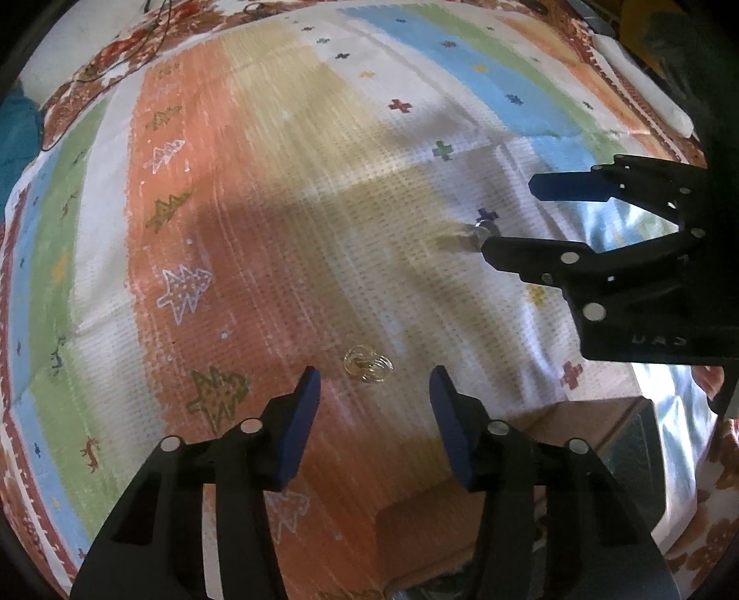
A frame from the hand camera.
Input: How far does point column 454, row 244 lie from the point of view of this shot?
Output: It's 159 millimeters away.
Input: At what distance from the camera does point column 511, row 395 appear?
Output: Looks like 141 millimeters.
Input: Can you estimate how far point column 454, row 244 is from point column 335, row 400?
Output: I'd say 109 millimeters.
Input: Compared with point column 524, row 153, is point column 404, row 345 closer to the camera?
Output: Yes
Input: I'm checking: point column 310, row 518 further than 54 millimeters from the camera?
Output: Yes
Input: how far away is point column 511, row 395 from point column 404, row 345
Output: My estimate is 69 millimeters.
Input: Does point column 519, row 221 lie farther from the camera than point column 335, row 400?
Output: Yes
